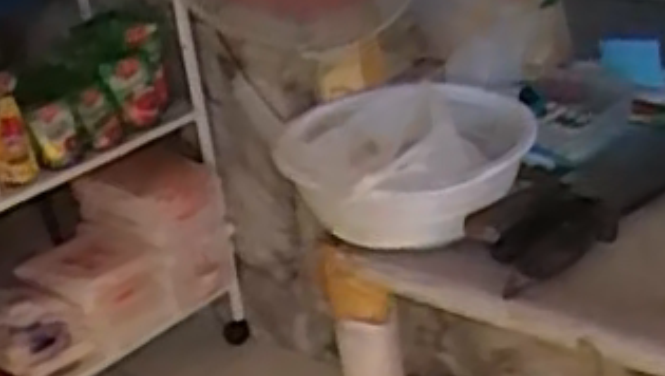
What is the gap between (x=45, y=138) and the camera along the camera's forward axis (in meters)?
1.98

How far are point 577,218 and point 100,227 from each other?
124.9 centimetres

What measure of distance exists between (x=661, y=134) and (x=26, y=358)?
3.807 ft

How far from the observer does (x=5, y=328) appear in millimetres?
2055

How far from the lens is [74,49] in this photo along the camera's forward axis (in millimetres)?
2188

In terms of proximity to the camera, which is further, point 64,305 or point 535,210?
point 64,305

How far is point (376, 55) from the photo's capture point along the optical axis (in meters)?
1.81

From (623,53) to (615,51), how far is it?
17mm

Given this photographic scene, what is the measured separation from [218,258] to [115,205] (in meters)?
0.21

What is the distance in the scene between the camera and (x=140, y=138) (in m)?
2.21

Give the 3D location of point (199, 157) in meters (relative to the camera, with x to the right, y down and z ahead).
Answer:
(-0.234, -0.054, 2.184)

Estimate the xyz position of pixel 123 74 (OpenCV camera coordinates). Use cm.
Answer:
(-35.4, -19.2, 210.1)

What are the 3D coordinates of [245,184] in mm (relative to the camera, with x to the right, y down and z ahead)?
(-149, -6, 2133)

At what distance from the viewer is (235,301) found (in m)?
2.28

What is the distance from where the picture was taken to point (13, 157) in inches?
77.34

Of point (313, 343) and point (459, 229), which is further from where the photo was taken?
point (313, 343)

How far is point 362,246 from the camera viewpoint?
46.84 inches

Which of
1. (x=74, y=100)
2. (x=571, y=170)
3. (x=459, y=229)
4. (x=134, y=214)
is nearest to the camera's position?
(x=459, y=229)

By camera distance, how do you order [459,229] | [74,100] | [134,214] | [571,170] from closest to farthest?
[459,229] → [571,170] → [74,100] → [134,214]

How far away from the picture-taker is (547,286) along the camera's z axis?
3.775 feet

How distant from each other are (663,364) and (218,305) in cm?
136.0

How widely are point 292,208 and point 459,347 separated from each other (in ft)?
1.18

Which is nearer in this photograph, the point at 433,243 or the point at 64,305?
the point at 433,243
